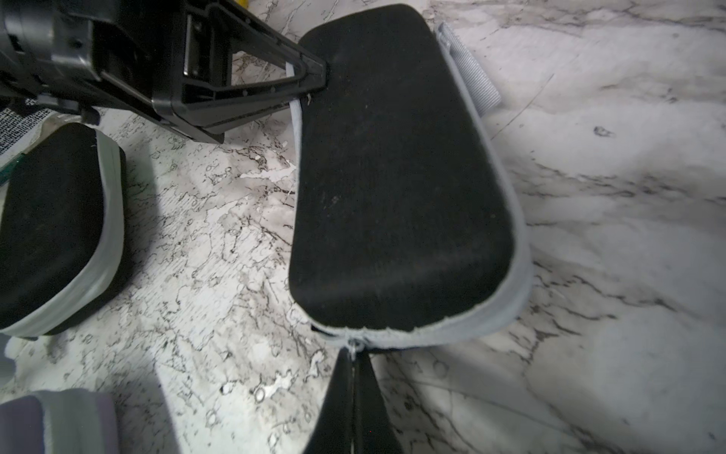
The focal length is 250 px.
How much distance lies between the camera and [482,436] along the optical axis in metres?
0.089

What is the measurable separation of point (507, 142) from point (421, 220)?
0.081 m

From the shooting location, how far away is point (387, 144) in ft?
0.368

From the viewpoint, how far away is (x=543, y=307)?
0.324 feet

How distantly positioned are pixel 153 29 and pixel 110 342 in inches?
6.89

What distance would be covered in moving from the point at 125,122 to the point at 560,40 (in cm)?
43.7

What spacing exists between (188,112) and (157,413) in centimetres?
14.5

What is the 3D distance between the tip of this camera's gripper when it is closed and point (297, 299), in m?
0.032

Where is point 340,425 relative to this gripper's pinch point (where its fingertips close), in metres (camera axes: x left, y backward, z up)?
(0.004, 0.034, 0.004)

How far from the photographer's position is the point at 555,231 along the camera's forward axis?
108 mm

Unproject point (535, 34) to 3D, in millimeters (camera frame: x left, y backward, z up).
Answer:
(-115, -159, 108)

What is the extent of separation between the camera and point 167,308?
0.161 m

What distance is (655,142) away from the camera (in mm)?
111

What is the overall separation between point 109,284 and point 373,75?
0.208 m

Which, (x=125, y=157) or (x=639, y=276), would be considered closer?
(x=639, y=276)

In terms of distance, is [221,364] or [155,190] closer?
[221,364]

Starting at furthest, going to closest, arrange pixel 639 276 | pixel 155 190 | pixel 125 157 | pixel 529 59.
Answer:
pixel 125 157 > pixel 155 190 > pixel 529 59 > pixel 639 276

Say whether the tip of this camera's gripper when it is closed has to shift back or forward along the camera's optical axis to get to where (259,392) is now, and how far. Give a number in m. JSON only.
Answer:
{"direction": "forward", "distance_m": 0.025}

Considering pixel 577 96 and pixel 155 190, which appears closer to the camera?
pixel 577 96

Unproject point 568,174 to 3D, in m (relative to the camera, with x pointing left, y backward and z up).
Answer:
(-0.099, -0.117, 0.019)

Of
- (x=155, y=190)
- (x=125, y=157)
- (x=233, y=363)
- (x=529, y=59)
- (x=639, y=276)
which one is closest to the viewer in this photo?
(x=639, y=276)

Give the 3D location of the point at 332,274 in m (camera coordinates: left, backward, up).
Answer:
(0.008, -0.093, -0.019)

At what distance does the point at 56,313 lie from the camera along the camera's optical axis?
156 mm

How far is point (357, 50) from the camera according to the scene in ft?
0.485

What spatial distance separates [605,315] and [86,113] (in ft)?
0.846

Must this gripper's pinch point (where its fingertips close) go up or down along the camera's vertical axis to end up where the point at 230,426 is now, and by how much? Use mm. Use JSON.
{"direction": "down", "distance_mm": 38}

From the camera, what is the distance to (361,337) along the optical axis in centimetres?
9.1
